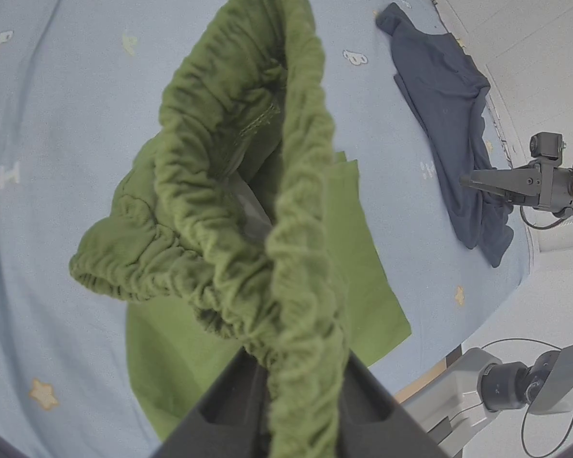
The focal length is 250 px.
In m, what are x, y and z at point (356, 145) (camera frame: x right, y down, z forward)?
(0.106, -0.126, 0.357)

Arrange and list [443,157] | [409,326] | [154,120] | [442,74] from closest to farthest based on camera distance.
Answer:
[154,120], [409,326], [443,157], [442,74]

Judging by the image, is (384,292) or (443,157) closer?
(384,292)

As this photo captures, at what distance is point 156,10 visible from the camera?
266 millimetres

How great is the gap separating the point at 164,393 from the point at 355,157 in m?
0.377

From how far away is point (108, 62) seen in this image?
238 millimetres

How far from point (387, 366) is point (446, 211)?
29.0 centimetres

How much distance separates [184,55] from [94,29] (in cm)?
14.7

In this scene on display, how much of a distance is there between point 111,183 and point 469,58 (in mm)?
980

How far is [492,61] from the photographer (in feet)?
1.743

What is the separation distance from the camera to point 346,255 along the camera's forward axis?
31.8 centimetres

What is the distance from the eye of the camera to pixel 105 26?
237 mm

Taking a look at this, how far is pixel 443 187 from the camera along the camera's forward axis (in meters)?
0.412

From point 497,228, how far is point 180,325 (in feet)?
1.932

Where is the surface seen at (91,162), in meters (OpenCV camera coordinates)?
(-0.215, -0.068, 0.227)

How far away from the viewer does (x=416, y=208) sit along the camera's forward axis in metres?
0.385

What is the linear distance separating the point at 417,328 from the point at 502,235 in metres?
0.312

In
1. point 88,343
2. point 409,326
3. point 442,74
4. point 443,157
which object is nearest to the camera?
point 88,343

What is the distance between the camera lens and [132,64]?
250 millimetres

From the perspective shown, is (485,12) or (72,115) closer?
(72,115)

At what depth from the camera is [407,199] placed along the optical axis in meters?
0.379

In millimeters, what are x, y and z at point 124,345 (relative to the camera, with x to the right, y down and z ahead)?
(-165, 122, 220)

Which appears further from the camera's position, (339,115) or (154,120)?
(339,115)
